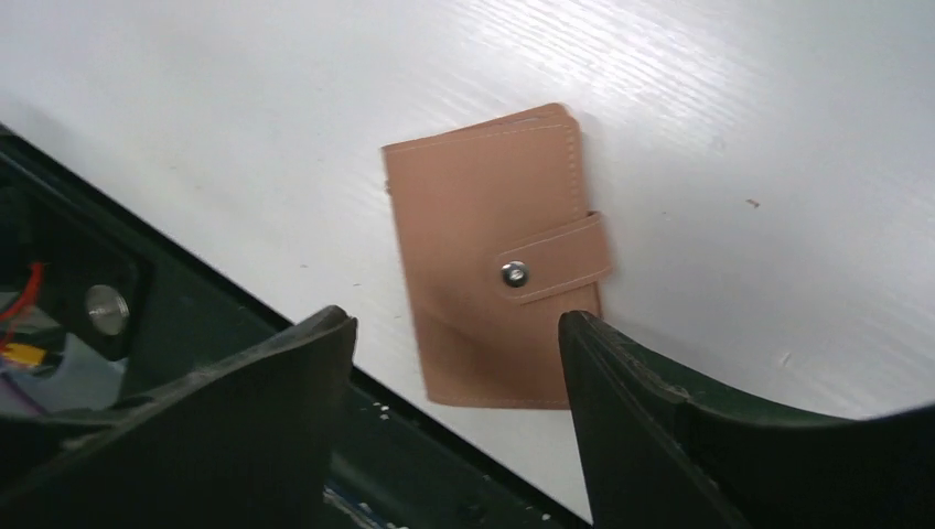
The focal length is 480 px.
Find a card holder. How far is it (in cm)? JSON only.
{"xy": [504, 252], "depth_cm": 17.6}
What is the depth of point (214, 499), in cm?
7.1
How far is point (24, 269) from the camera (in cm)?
26.7
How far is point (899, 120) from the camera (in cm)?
14.2
